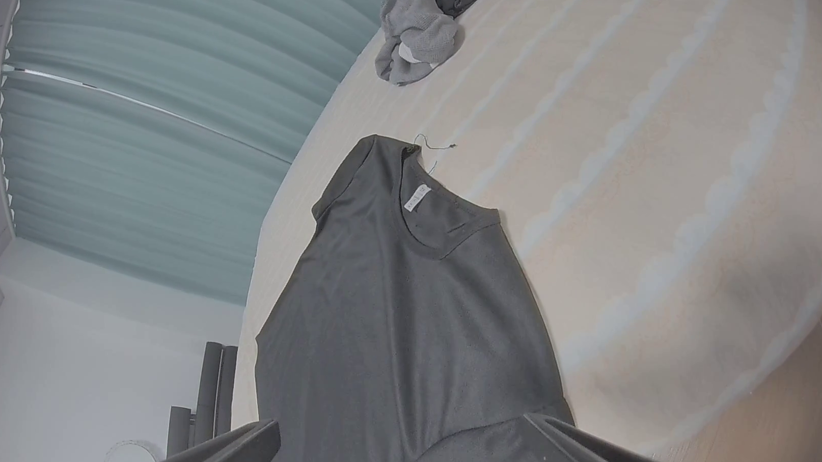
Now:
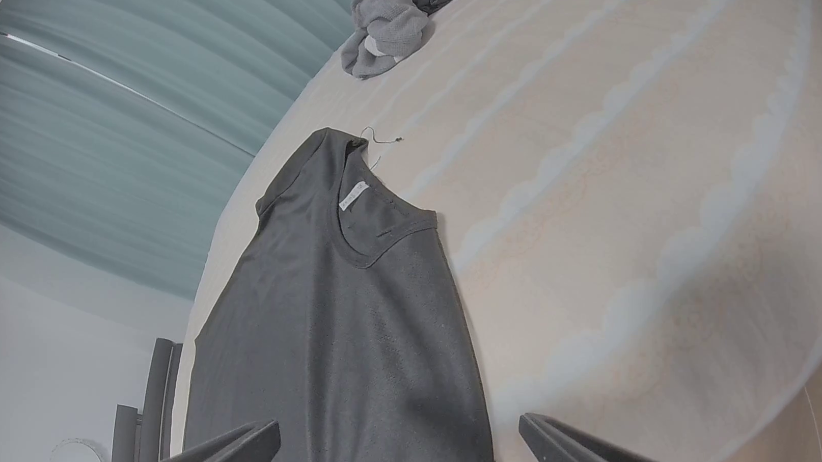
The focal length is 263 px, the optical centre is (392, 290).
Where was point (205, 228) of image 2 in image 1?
[247, 236]
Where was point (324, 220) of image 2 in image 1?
[390, 220]
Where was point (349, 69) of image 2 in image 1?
[385, 76]
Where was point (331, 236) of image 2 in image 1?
[400, 234]
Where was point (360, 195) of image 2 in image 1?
[424, 197]
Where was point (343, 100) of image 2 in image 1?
[383, 106]
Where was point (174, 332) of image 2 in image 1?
[226, 334]
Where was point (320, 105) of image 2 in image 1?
[358, 110]
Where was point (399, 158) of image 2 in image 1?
[455, 162]
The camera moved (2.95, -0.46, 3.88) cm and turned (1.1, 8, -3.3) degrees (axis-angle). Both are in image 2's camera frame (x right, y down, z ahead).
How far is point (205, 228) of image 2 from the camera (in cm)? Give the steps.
Same point in image 1: (247, 236)
Lens distortion: too large to triangulate
Depth ≈ 169.2 cm
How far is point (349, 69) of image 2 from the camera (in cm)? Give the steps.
Same point in image 1: (385, 76)
Lens distortion: too large to triangulate
Depth ≈ 42.2 cm
